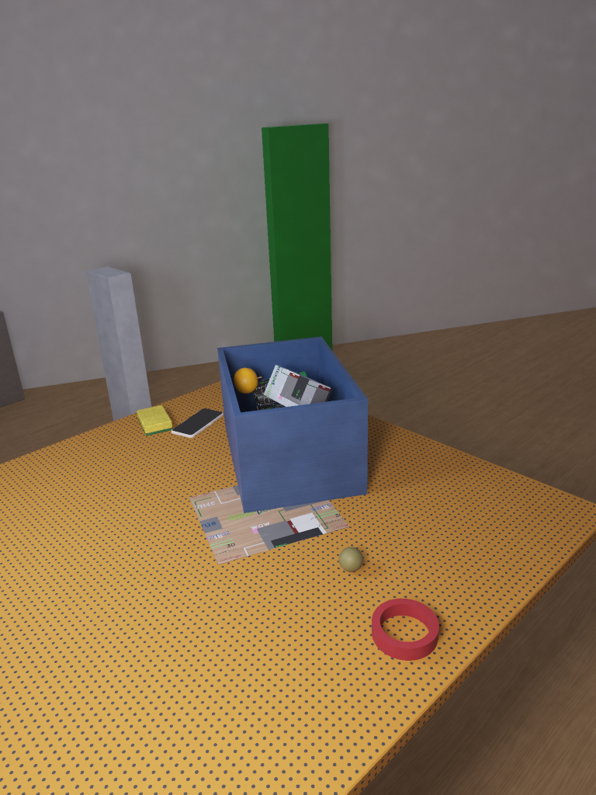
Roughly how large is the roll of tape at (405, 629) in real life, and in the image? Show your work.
Physical span ≈ 9.9 cm
Edge pixels: (372, 629), (438, 629)
Apparent span = 438 - 372 = 66 px
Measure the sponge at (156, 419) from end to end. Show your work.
Physical span ≈ 7.6 cm
Edge pixels: (139, 423), (169, 417)
Apparent span = sqrt((169 - 139)^2 + (423 - 417)^2) = 31 px
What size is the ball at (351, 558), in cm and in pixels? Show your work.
Physical span ≈ 4.1 cm
Edge pixels: (351, 546), (351, 571)
Apparent span = 571 - 546 = 25 px
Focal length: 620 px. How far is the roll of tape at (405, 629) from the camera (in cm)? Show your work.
Distance = focal length * physical span / apparent span = 620 * 9.9 / 66 = 93.0 cm
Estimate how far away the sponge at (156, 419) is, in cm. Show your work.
Distance = focal length * physical span / apparent span = 620 * 7.6 / 31 = 152.0 cm
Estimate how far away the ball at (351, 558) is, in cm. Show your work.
Distance = focal length * physical span / apparent span = 620 * 4.1 / 25 = 101.7 cm
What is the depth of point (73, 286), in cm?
359.0
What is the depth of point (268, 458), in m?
1.207
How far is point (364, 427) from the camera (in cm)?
122.3
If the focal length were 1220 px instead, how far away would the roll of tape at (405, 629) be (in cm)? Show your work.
Distance = focal length * physical span / apparent span = 1220 * 9.9 / 66 = 183.0 cm
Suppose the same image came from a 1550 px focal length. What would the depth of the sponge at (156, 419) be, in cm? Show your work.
Distance = focal length * physical span / apparent span = 1550 * 7.6 / 31 = 380.0 cm
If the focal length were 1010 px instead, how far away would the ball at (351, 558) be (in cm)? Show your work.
Distance = focal length * physical span / apparent span = 1010 * 4.1 / 25 = 165.6 cm
